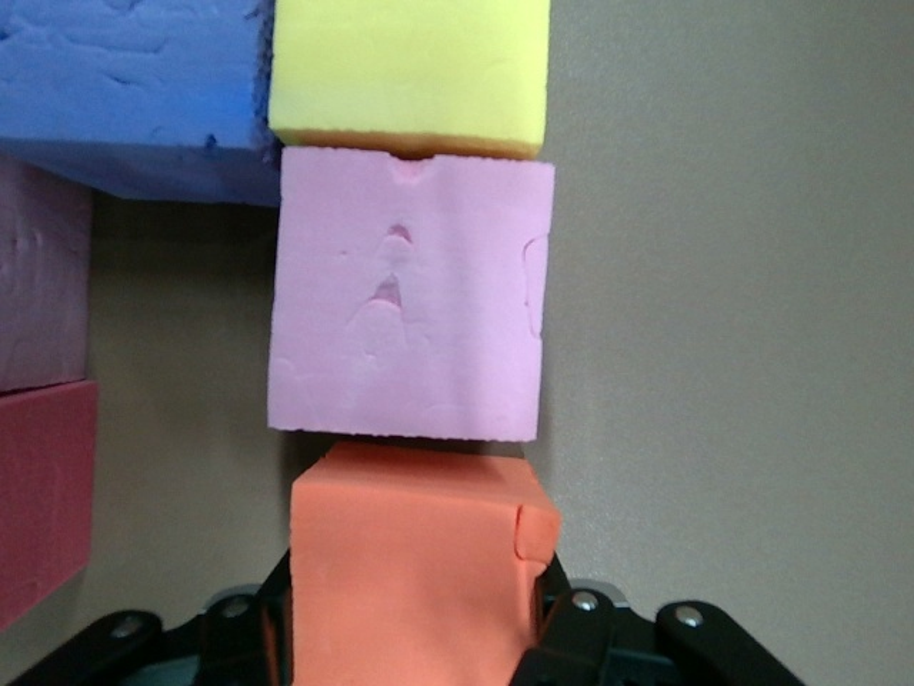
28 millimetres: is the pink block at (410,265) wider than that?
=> yep
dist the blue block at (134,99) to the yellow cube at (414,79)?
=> 60 millimetres
